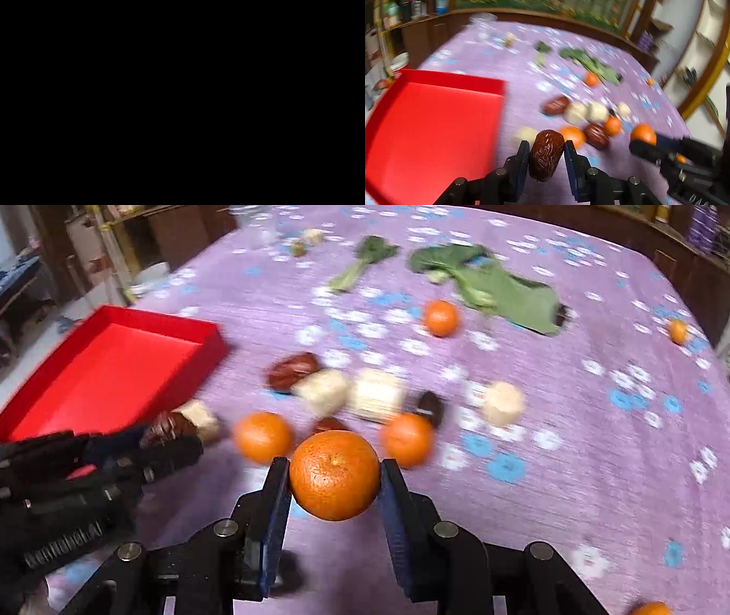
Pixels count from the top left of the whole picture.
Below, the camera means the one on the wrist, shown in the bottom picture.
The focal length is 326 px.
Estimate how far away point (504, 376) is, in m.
0.238
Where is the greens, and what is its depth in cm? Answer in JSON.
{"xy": [490, 281], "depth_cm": 30.9}
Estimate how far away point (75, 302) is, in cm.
266.0
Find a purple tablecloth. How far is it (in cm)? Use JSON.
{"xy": [575, 346], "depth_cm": 25.2}
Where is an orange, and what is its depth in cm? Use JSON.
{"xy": [334, 474], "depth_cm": 10.5}
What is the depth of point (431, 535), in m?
0.075
